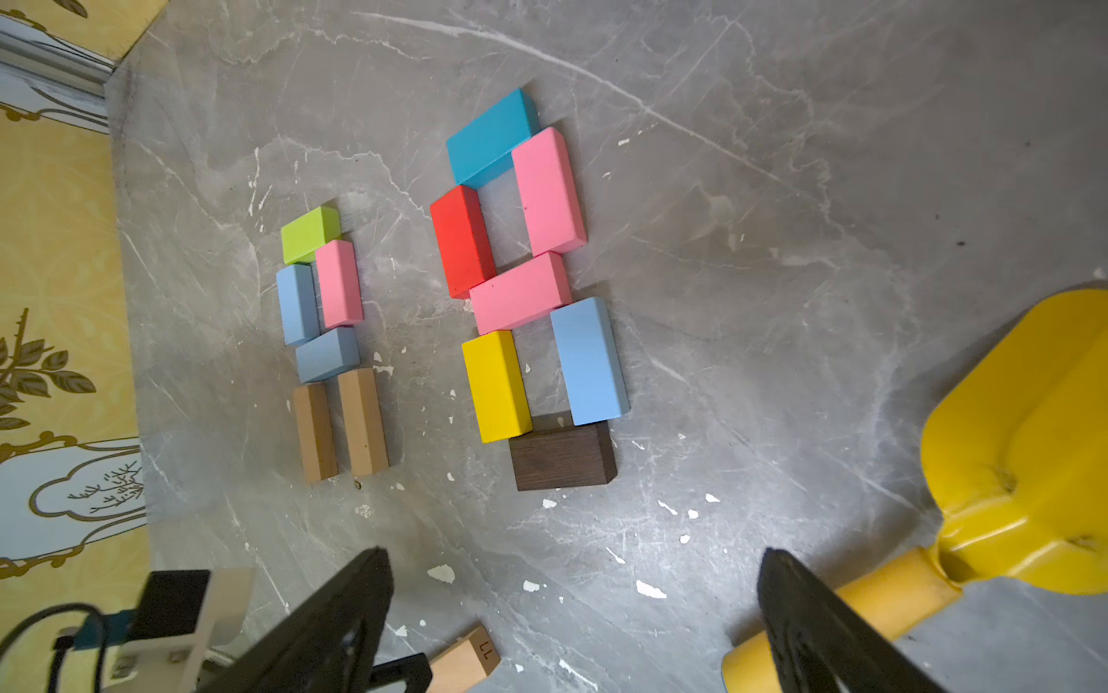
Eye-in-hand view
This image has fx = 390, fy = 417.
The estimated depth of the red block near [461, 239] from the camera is 9.5 in.
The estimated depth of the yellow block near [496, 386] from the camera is 9.2 in.
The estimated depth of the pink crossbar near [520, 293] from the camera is 8.8 in.
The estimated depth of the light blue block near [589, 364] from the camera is 8.1 in.
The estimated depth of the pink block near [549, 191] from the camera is 8.4 in.
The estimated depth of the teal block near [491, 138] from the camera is 9.0 in.
